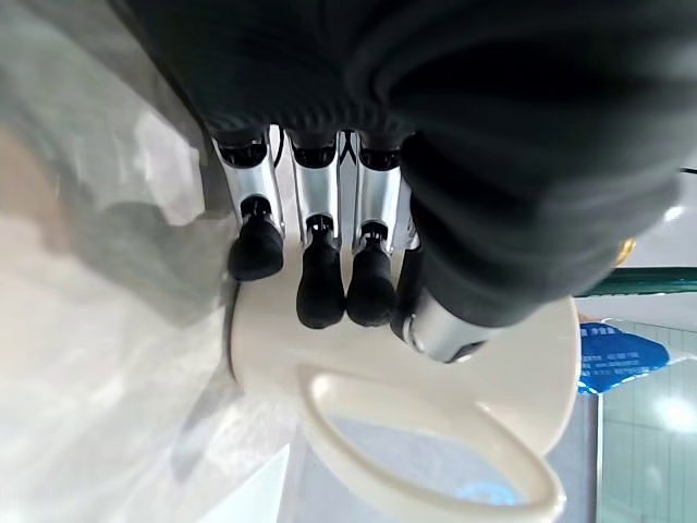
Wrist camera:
What depth does the camera see the surface at [461, 438] at?
Answer: 0.129 meters.
which is nearer, the surface at [490, 401] or the surface at [204, 131]
Answer: The surface at [204, 131].
Need depth of the surface at [22, 429] from the camera.
Answer: 0.066 meters.
How far away does the surface at [549, 27] sit from the point where this was shot?
Answer: 0.037 meters.
Please estimate how far the surface at [490, 401] lies from the surface at [181, 298].
Answer: 0.115 meters.
From the camera, how far is the surface at [181, 298]?
Answer: 0.109 meters.
How far from the surface at [204, 131] is the surface at [126, 31]?
Answer: 0.035 meters.
Is distance camera to the surface at [126, 31] smaller than 0.045 meters?
Answer: No.
